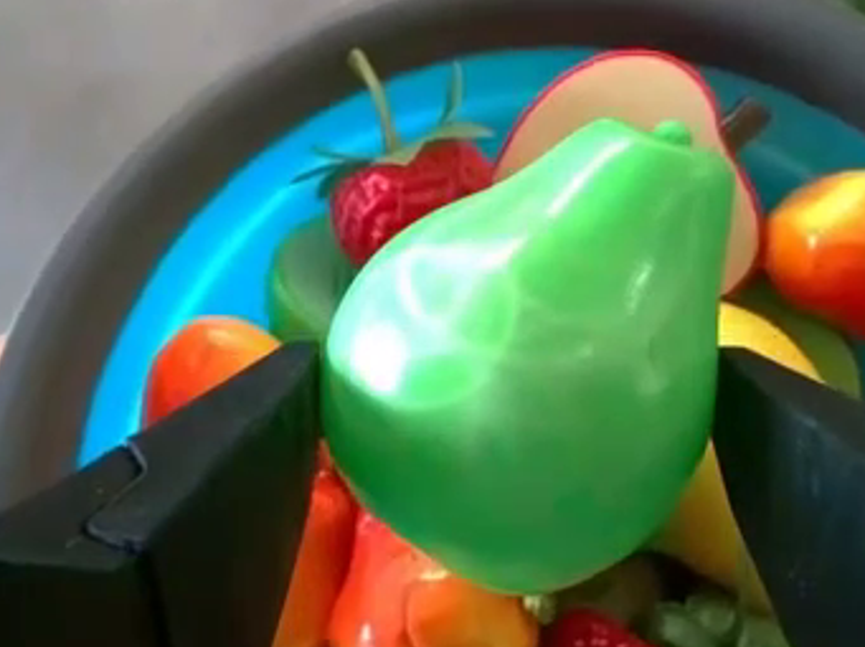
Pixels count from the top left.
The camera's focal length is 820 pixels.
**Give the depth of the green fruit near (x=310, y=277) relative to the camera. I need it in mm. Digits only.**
155

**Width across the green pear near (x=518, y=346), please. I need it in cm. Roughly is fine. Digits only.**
5

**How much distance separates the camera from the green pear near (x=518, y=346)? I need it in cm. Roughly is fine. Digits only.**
9

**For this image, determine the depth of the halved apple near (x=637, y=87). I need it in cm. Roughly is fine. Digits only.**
16

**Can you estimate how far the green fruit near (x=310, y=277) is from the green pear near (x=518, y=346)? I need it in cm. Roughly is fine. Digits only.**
8

